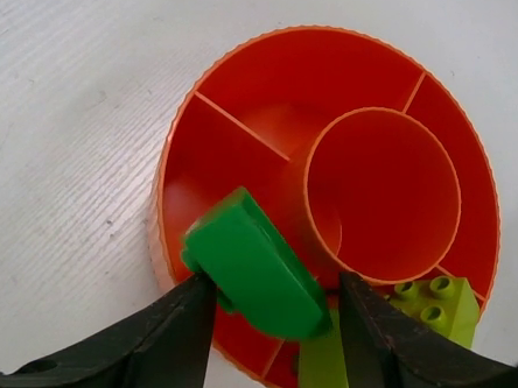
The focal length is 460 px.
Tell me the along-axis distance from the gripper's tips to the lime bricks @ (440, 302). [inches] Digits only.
0.3
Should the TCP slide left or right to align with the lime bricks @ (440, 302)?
right
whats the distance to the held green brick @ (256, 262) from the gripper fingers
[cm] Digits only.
2.1
